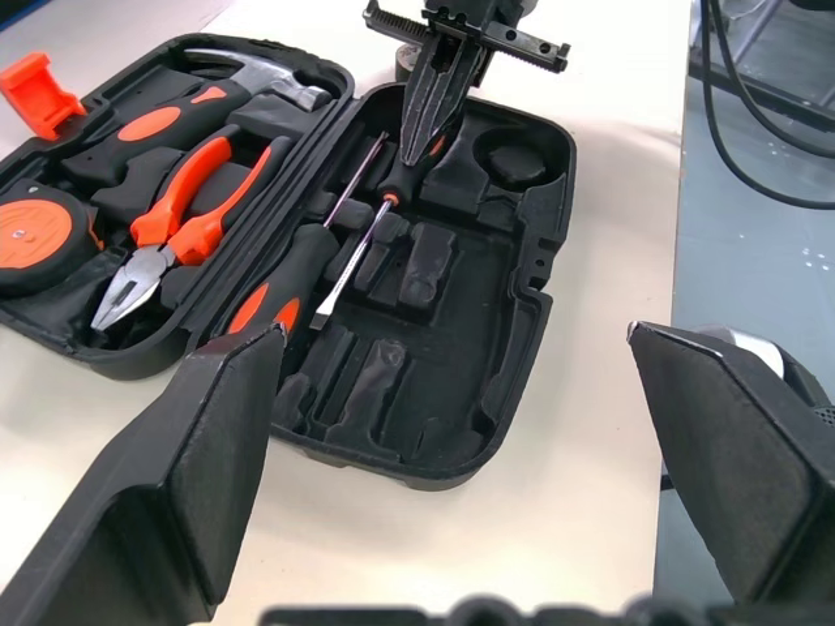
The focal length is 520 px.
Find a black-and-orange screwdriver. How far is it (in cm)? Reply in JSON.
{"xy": [279, 299], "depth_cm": 23.2}
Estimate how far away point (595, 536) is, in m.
0.21
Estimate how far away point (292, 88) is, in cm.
33.3
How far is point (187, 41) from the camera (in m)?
0.35
